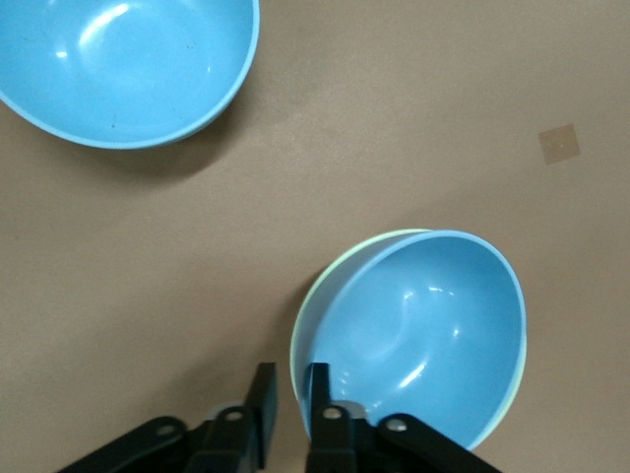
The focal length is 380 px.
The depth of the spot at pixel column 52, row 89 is 20.0 centimeters.
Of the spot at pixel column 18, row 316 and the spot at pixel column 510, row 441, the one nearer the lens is the spot at pixel column 18, row 316.
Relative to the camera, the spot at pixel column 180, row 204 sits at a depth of 23.8 centimeters.
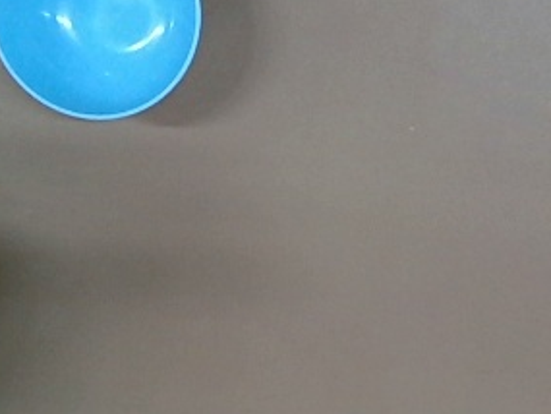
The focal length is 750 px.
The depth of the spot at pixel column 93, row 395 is 59.8 centimeters.
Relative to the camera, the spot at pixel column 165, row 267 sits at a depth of 56.8 centimeters.
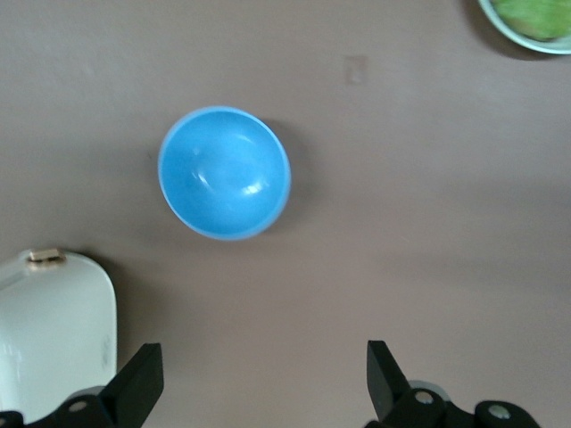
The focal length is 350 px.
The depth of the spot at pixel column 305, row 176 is 40.1 centimeters.
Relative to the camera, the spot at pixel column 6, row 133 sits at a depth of 40.8 centimeters.
